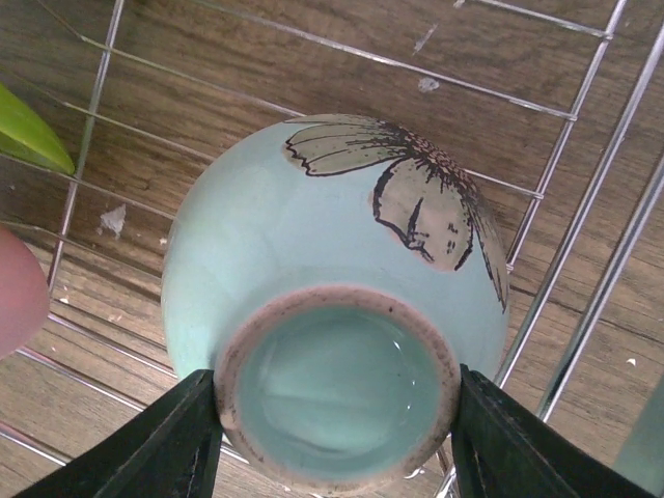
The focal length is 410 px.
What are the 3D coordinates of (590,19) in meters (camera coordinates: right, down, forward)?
(0.107, -0.095, 0.165)

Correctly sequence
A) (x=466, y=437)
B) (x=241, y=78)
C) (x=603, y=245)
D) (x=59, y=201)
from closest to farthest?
(x=466, y=437) < (x=603, y=245) < (x=241, y=78) < (x=59, y=201)

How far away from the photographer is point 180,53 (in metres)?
0.201

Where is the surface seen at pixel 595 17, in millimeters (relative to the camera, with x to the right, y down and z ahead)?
(109, -95, 165)

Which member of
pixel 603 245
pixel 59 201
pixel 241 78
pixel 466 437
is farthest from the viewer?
pixel 59 201

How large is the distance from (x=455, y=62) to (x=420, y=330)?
0.464 feet

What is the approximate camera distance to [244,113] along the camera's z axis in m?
0.197

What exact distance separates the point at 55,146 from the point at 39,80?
0.322 ft

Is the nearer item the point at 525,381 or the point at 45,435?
the point at 525,381

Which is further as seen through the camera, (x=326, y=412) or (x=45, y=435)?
(x=45, y=435)

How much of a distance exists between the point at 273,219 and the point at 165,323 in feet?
0.158

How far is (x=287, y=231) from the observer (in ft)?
0.301

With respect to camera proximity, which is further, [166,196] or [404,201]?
[166,196]

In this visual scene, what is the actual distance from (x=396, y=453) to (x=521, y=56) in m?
0.166

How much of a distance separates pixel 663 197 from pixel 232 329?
184mm

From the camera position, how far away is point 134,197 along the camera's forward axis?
0.214 meters

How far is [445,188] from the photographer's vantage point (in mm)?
108

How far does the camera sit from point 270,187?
0.100 m

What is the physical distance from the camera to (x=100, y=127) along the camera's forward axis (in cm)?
21.3

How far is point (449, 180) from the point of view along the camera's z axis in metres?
0.112

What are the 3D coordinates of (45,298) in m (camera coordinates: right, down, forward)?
(-0.120, 0.021, 0.169)

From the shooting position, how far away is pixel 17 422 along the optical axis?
0.802ft

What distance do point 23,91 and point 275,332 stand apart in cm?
23.2
